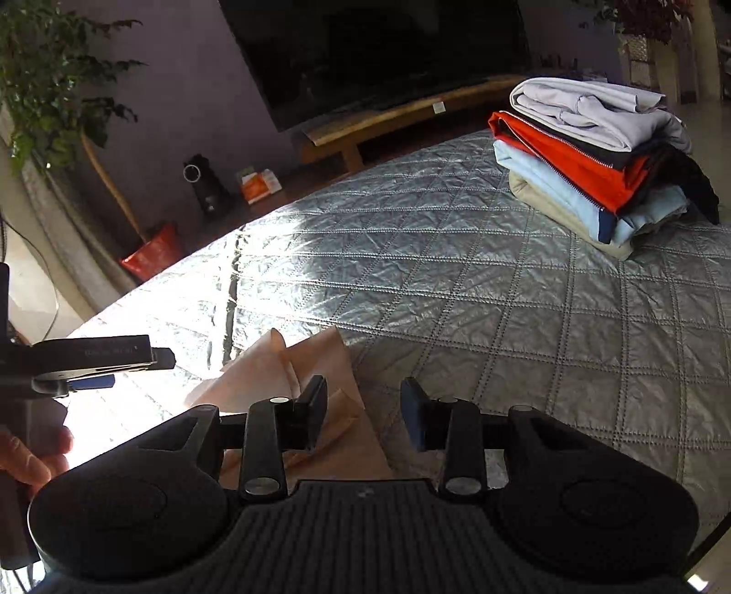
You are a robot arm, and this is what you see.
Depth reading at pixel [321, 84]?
Pixel [321, 84] sits about 929 millimetres away.

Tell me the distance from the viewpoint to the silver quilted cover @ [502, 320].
That's 255 millimetres.

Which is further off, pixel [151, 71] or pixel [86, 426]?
I think pixel [151, 71].

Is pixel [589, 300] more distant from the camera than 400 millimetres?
no

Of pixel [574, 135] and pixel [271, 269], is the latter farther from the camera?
yes

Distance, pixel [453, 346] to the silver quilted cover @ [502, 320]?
They're about 46 millimetres apart.

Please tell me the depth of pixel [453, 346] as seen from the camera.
Estimated at 254 millimetres.

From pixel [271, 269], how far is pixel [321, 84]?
Straight line: 831 millimetres.

